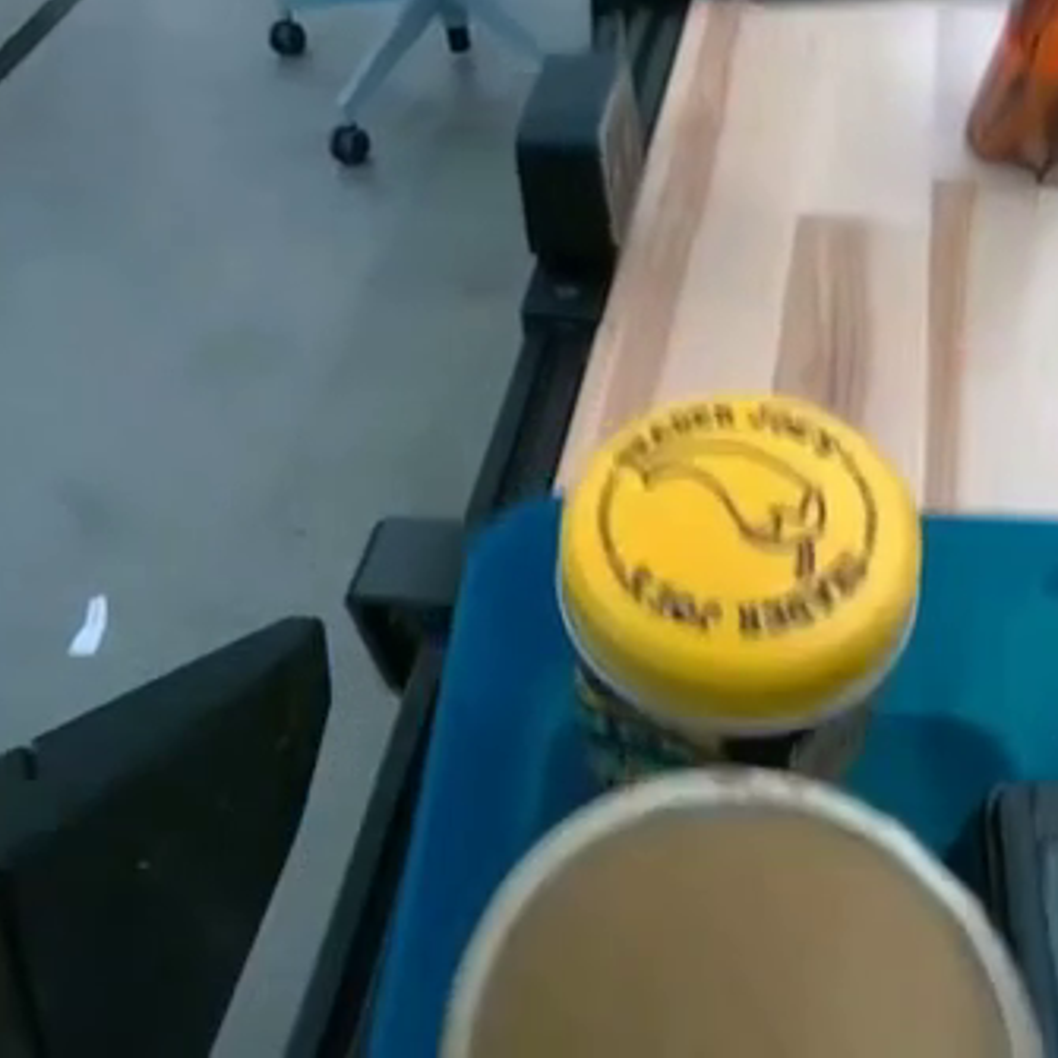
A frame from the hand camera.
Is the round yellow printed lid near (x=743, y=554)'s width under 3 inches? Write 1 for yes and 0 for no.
1
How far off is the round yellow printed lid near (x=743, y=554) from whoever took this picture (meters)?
0.134 meters
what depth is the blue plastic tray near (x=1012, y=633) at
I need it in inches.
7.7 inches
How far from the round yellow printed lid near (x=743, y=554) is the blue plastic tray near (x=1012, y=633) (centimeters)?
8.8 centimeters
